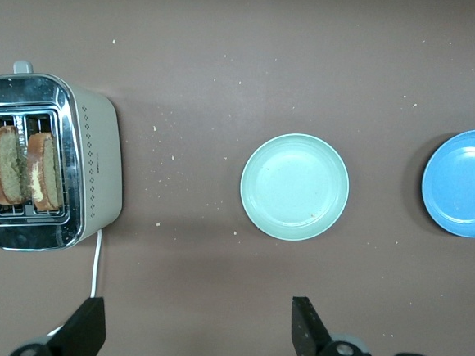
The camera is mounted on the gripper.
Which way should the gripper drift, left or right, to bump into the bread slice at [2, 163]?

left

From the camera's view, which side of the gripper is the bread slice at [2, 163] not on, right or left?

right

